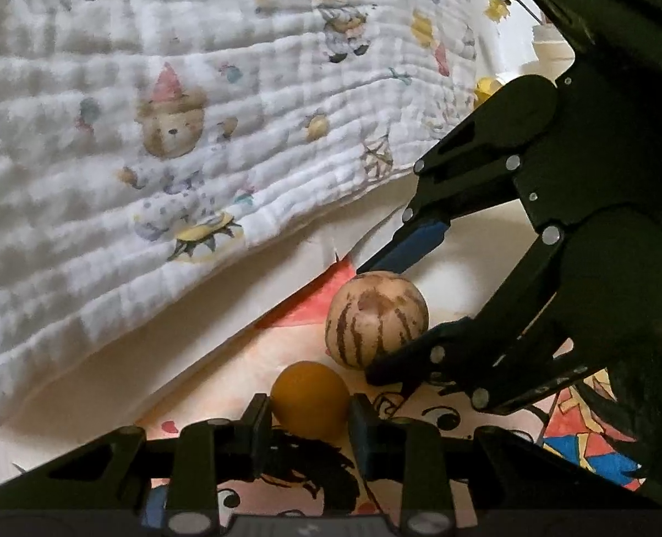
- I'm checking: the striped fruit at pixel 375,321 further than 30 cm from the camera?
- no
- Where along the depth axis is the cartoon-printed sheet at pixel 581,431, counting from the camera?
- 13.9 cm
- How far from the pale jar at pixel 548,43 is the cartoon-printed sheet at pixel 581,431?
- 31.3 cm
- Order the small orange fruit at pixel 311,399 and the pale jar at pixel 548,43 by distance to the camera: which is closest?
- the small orange fruit
